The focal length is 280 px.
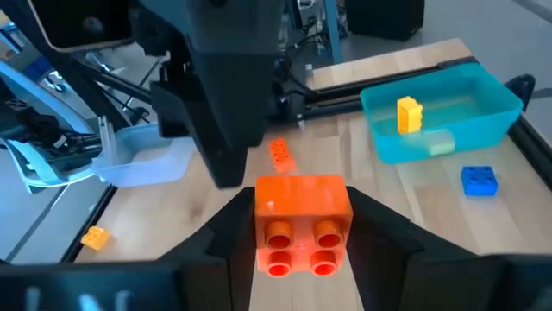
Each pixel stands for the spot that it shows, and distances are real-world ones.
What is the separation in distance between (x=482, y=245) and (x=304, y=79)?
433mm

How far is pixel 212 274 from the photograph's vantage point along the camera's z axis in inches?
1.97

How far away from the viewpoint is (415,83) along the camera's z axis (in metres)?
0.466

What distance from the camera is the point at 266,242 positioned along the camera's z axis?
9.1 cm

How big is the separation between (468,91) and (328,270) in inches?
19.85

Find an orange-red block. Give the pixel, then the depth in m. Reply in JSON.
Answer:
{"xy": [301, 222], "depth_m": 0.091}

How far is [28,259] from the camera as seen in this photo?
5.730ft

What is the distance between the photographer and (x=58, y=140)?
717 mm

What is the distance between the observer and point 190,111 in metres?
0.148

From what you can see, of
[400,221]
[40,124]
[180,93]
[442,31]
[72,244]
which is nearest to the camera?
[400,221]

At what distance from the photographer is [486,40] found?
190.2cm

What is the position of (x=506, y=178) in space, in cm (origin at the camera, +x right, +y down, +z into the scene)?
(30.4, 3.3, 36.4)

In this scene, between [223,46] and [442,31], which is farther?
[442,31]

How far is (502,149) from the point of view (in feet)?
1.296

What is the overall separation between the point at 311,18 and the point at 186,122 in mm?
2412

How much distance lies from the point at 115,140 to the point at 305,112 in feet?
1.395

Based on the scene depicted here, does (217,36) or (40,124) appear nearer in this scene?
(217,36)

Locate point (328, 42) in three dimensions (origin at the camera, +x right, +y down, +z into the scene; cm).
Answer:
(39.2, -82.3, 208.0)

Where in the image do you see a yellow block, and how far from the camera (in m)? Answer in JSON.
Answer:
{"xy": [410, 114], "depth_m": 0.415}
